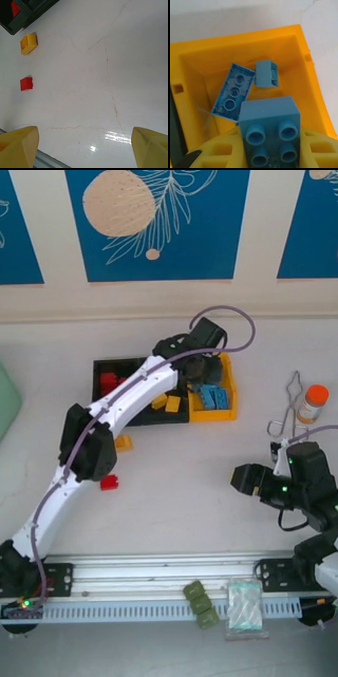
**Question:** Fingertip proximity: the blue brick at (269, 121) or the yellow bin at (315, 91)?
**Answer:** The blue brick

